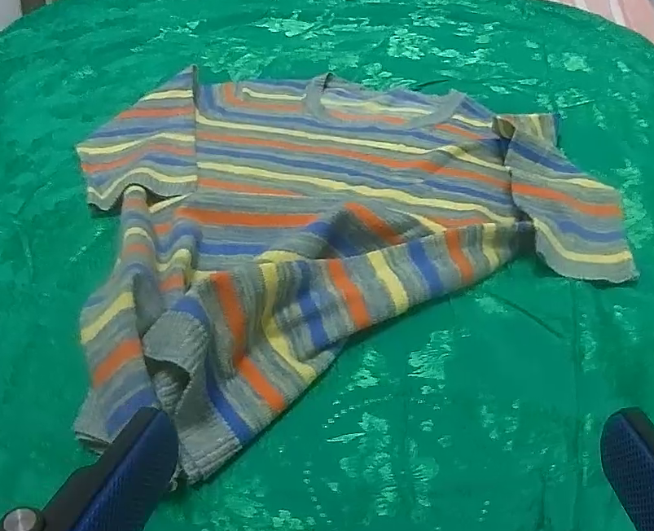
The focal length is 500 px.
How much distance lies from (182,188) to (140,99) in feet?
0.728

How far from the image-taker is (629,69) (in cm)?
65.6

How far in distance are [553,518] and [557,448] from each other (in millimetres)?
42

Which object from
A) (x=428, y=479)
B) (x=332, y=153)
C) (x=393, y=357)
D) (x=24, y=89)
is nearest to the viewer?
(x=428, y=479)

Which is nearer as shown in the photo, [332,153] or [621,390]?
[621,390]

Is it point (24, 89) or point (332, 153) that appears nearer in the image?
point (332, 153)

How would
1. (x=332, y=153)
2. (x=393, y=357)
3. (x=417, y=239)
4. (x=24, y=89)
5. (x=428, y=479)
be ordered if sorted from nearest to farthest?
1. (x=428, y=479)
2. (x=393, y=357)
3. (x=417, y=239)
4. (x=332, y=153)
5. (x=24, y=89)

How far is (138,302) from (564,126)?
46.8cm

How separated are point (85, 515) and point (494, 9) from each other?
3.436 feet

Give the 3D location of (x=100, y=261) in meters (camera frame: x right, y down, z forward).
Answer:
(-0.171, -0.003, 0.349)

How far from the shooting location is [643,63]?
703mm

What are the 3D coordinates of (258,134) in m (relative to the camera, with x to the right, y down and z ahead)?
(-0.070, -0.129, 0.481)

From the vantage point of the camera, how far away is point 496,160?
44.7 centimetres

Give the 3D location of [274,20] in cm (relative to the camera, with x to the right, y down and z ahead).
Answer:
(-9.8, -40.8, 76.3)

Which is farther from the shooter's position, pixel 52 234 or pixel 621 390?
pixel 52 234

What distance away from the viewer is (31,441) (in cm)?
25.2

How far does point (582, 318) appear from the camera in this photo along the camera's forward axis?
30.5 centimetres

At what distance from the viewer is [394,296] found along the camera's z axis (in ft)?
0.974

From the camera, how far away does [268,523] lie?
8.79 inches

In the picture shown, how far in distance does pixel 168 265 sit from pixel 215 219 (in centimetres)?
6.3

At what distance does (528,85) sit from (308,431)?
52.9cm

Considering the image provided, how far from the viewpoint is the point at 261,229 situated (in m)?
0.355

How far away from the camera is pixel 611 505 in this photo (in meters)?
0.213
